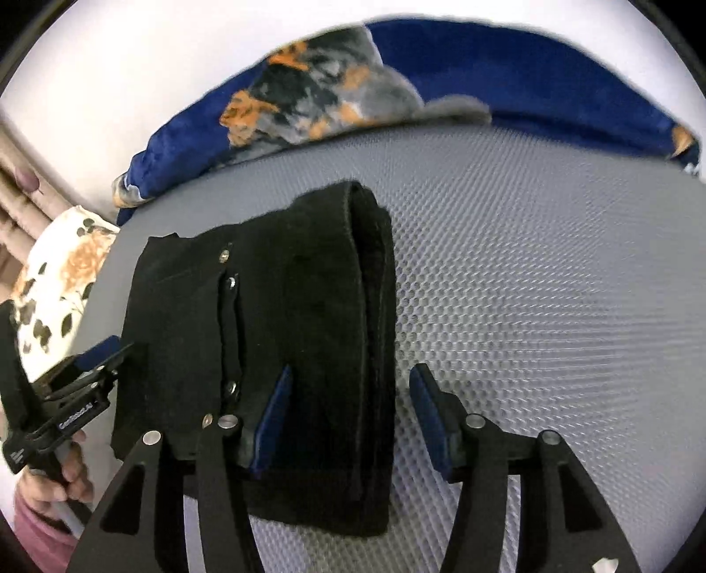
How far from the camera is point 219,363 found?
142 millimetres

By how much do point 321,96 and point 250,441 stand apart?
28.2cm

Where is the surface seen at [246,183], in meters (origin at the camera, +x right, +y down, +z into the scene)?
(-0.124, -0.136, 0.283)

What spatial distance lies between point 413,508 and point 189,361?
0.16 metres

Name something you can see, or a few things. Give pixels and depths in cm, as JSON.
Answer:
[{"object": "pants", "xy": [309, 286], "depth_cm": 12.7}]

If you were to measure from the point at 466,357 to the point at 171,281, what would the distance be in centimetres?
22.2

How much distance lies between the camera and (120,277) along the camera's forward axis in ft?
1.05

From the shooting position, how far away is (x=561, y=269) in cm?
13.4

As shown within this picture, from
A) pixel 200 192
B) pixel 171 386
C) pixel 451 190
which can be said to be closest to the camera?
pixel 171 386

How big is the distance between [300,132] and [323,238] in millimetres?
206

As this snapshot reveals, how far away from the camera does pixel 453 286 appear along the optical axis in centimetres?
15.5

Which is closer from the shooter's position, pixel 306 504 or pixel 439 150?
pixel 306 504

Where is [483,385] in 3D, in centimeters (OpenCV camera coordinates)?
(6.9, 4.6, 12.5)

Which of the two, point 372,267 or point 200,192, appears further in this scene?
point 200,192

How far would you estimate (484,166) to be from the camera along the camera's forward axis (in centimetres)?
18.8

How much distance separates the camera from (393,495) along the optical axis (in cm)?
11.3

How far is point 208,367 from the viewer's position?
14.6 cm

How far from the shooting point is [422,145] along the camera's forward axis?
22.0 cm
